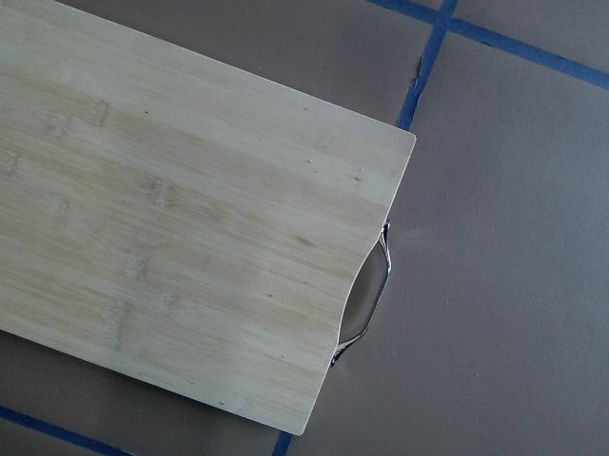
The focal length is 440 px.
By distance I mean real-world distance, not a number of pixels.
What's the distance between the spot at (147,379) and the spot at (109,253)? Tell me briefly.
I get 9.9 centimetres.
For this image, determine the depth of the spot at (271,249). Tell me briefly.
Approximately 32.0 centimetres.
How far away does the spot at (109,253) sit from the point where this was shot? Tell me briefly.
Around 31.9 centimetres.
What is the depth value of the spot at (60,153)? Tell me briefly.
The depth is 31.9 centimetres.
distance camera the spot at (147,379)
Tell me briefly.
It's 33.0 centimetres away.
Compute the depth of the spot at (391,280) in camera coordinates. Tell me briefly.
Maybe 33.4 centimetres.
how far is it the spot at (271,249) to the spot at (60,153)
Tell me briefly.
That's roughly 16.9 centimetres.
